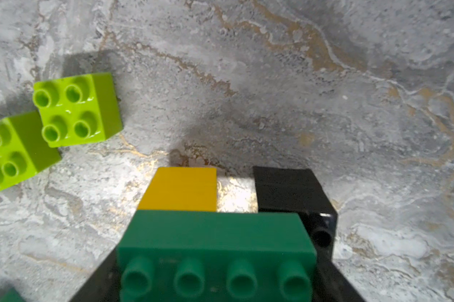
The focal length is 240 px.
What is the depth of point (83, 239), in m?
0.151
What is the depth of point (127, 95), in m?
0.130
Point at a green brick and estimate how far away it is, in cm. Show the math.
Pixel: (75, 101)
Endpoints: (71, 77), (82, 143)
Apparent size = √((82 - 71)² + (143 - 77)²) = 67 px
Real size ≈ 3.0 cm
Depth = focal length · real size / apparent size = 240 · 3.0 / 67 = 10.7 cm
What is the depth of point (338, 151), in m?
0.125
